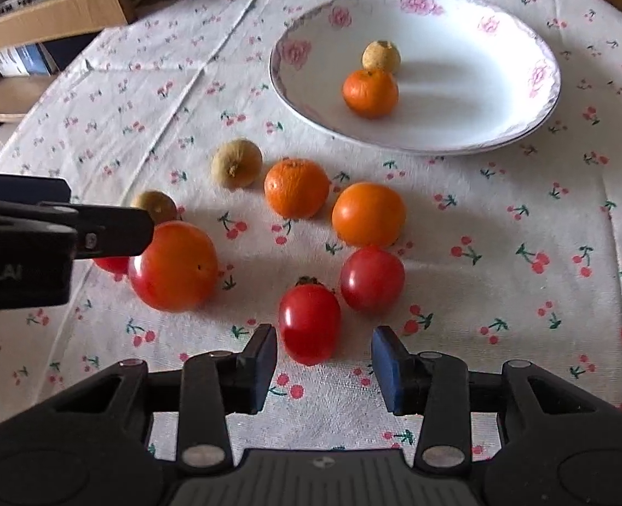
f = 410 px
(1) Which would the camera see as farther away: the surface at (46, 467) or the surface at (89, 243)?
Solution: I think the surface at (89, 243).
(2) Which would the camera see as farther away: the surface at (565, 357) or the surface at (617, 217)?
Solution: I think the surface at (617, 217).
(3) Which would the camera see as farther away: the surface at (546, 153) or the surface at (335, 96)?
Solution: I think the surface at (335, 96).
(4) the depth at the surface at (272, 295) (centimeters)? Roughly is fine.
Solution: Around 20 cm.
